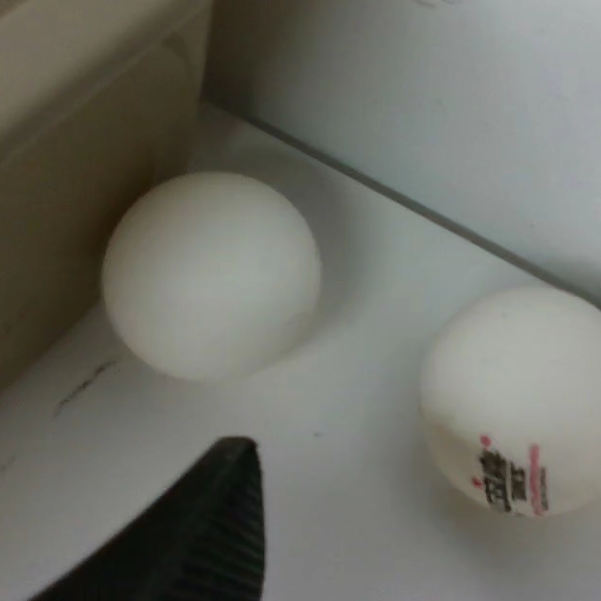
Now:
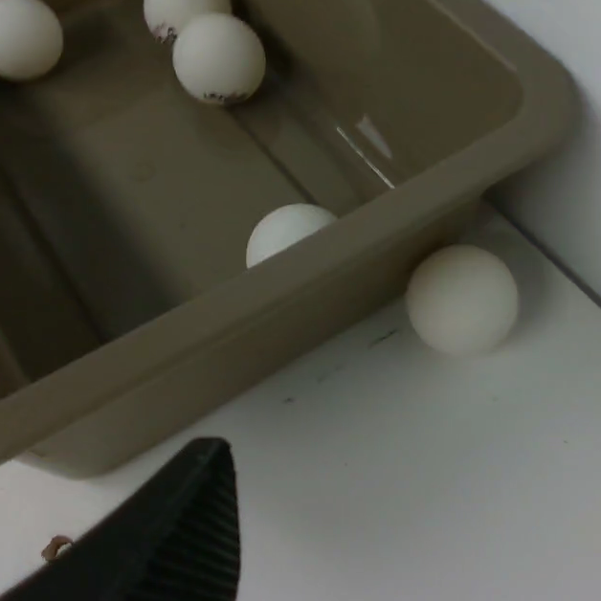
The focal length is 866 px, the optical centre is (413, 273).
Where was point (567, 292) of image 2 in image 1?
[388, 218]
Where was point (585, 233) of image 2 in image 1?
[389, 117]
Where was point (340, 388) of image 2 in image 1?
[22, 502]
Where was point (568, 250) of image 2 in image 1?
[368, 154]
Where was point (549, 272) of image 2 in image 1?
[350, 193]
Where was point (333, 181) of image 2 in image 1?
out of view
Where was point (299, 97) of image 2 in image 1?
out of view
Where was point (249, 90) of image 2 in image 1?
out of view
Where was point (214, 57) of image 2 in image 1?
out of view
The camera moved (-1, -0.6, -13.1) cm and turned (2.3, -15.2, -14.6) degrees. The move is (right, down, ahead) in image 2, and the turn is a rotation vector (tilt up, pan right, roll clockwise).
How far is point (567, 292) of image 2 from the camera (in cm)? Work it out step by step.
Same point in image 1: (388, 218)
Lens distortion: small
With the camera's turn undone = (388, 218) rotated by (-2.3, 15.2, 14.6) degrees = (630, 277)
Disparity in x = 630 - 567 = 63 px
Pixels from centre = 630 - 413 = 217 px
Depth = (focal length * move right - pixels from centre * move ahead) / disparity = (866 * (-1) - 217 * (-13.1)) / 63 = (-866 - (-2842.7)) / 63 = 1976.7 / 63 = 31.4 cm
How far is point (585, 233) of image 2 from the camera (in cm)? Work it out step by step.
Same point in image 1: (389, 117)
Lens distortion: small
With the camera's turn undone = (389, 117) rotated by (-2.3, 15.2, 14.6) degrees = (657, 177)
Disparity in x = 657 - 585 = 72 px
Pixels from centre = 657 - 413 = 244 px
Depth = (focal length * move right - pixels from centre * move ahead) / disparity = (866 * (-1) - 244 * (-13.1)) / 72 = (-866 - (-3196.4)) / 72 = 2330.4 / 72 = 32.4 cm
